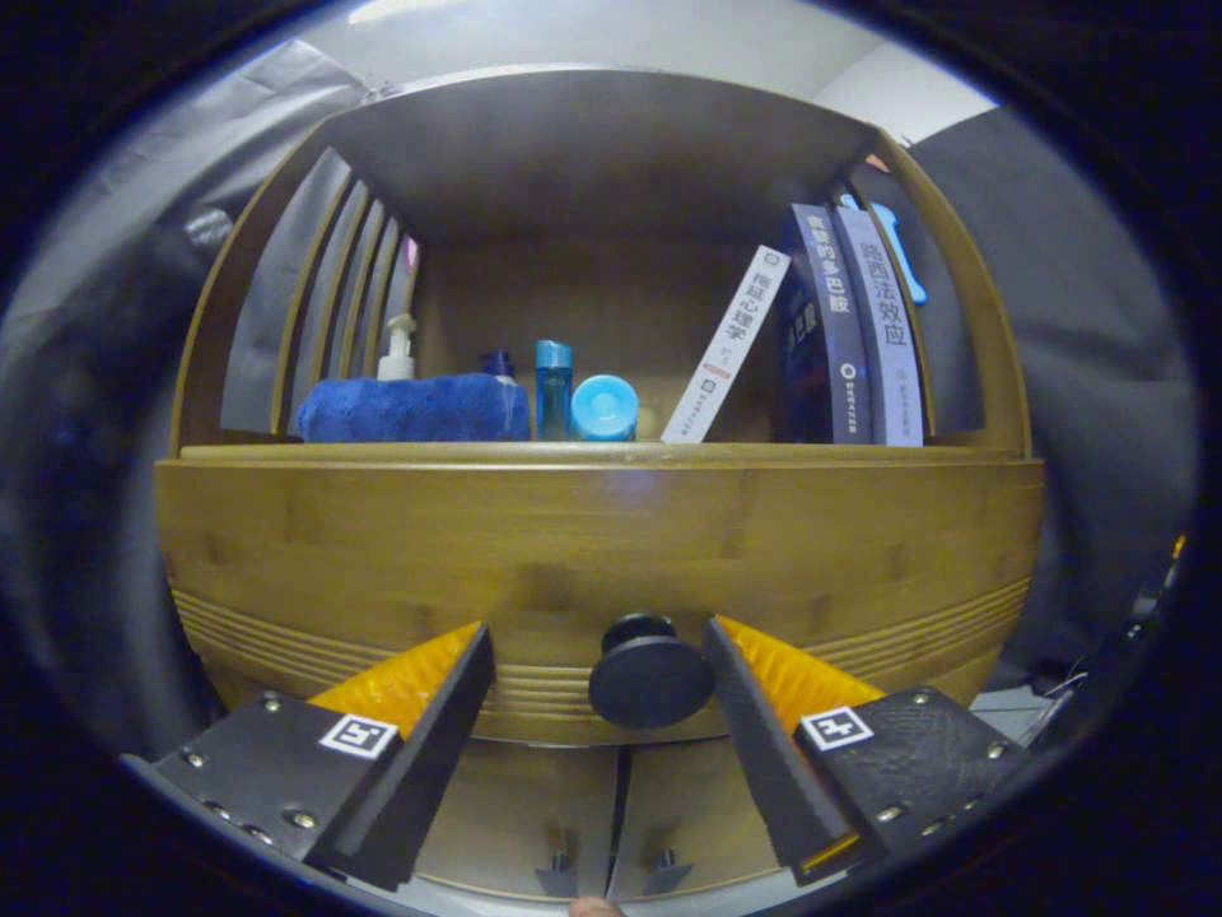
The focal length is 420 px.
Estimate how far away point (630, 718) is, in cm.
11.8
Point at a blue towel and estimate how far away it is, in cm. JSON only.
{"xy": [451, 409], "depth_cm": 27.9}
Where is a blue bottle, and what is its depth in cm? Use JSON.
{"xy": [553, 354], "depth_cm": 43.8}
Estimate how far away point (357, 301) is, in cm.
38.2
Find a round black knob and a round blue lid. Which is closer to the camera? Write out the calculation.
Round black knob: at (648, 676), depth ~ 12.0 cm
Round blue lid: at (603, 399), depth ~ 19.2 cm
Comparison: 12.0 < 19.2
Closer: round black knob
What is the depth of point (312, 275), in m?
0.281
